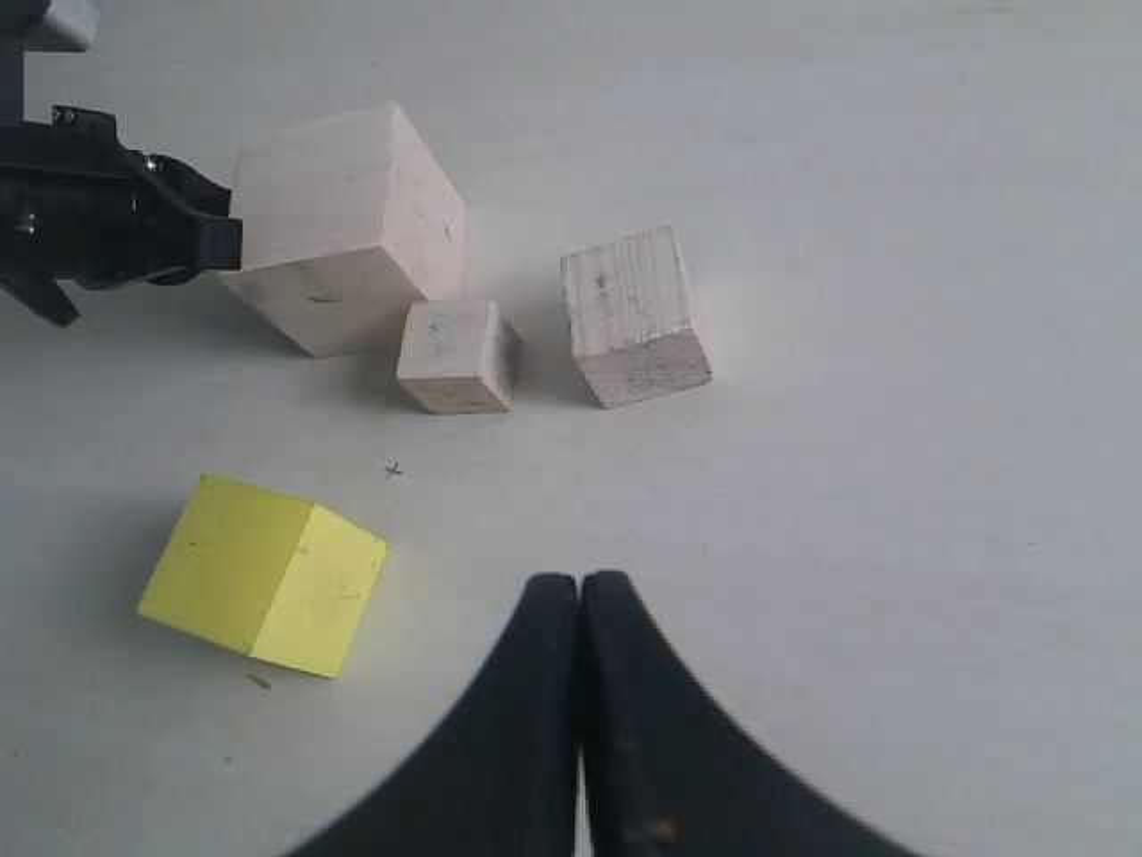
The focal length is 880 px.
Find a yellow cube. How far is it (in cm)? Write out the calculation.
Location: (263, 575)
Edge pixels: (172, 537), (362, 610)
Size in pixels = √((362 - 172)² + (610 - 537)²) = 204 px
Real size ≈ 8.2 cm
Distance from the camera = focal length · real size / size in pixels = 880 · 8.2 / 204 = 35.4 cm
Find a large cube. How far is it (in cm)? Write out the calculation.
Location: (350, 213)
Edge pixels: (314, 123), (370, 348)
Size in pixels = √((370 - 314)² + (348 - 123)²) = 232 px
Real size ≈ 10.8 cm
Distance from the camera = focal length · real size / size in pixels = 880 · 10.8 / 232 = 41.0 cm
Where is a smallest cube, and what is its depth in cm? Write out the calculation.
Location: (457, 366)
Edge pixels: (400, 357), (518, 357)
Size in pixels = 518 - 400 = 118 px
Real size ≈ 5.4 cm
Distance from the camera = focal length · real size / size in pixels = 880 · 5.4 / 118 = 40.3 cm
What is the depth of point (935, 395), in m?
0.340
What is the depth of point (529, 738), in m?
0.077
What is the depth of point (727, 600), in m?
0.333
